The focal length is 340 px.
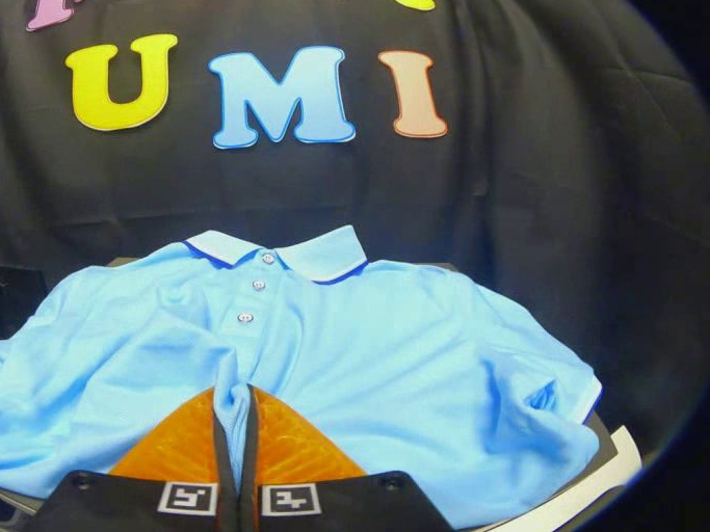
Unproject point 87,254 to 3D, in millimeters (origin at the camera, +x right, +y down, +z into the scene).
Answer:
(-686, -34, 688)

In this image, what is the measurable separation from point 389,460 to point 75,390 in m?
0.147

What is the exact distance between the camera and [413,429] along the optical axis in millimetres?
135

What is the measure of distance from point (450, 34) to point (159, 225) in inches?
42.94

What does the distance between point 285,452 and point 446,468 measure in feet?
0.247

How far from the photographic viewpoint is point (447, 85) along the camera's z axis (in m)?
0.833

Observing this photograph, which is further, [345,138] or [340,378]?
[345,138]

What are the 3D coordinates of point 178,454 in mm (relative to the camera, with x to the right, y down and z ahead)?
(-47, 66, 77)

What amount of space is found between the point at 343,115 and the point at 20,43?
998mm

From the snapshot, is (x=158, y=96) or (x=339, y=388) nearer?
(x=339, y=388)

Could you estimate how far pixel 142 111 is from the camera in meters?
0.651

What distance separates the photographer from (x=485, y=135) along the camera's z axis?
0.890 metres

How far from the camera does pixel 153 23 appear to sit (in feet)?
1.862

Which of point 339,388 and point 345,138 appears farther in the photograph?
point 345,138

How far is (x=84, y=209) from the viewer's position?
2.149ft

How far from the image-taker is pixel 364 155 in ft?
2.777

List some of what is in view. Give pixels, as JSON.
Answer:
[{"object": "light blue polo shirt", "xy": [298, 360]}]

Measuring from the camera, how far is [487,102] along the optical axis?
33.58 inches
